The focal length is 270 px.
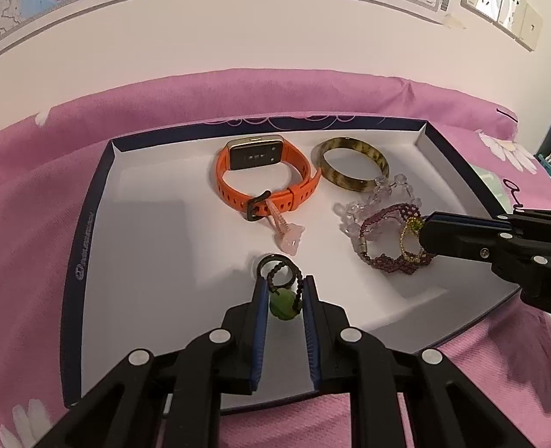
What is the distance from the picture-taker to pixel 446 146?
0.21 m

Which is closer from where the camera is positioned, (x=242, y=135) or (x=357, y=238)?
(x=357, y=238)

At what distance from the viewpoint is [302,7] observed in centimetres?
19.9

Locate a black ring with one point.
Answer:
(275, 273)

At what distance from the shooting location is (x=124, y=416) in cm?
4.4

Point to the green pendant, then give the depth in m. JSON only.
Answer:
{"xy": [282, 304], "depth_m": 0.123}

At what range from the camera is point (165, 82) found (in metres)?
0.22

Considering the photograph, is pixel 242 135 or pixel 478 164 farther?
pixel 478 164

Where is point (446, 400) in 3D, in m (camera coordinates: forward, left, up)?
(0.047, -0.044, -0.046)

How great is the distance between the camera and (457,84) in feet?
0.98

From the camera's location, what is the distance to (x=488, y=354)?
4.60 inches

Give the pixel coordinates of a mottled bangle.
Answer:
[353, 163]

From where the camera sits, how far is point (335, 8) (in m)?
0.20

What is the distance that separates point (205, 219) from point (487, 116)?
1.575 ft

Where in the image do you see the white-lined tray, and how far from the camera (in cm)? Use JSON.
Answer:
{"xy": [141, 215], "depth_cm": 16.6}

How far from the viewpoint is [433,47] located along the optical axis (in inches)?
9.81

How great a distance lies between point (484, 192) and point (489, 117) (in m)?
0.30

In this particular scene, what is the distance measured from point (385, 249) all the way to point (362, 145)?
0.345 ft

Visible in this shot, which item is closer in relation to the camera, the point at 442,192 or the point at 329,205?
the point at 329,205

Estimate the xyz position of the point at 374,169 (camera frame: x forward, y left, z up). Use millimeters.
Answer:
(213, -84, 46)

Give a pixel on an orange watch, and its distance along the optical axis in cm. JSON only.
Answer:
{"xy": [262, 180], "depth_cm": 19.3}

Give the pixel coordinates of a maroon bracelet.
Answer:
[389,261]

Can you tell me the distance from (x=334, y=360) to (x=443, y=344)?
0.10m
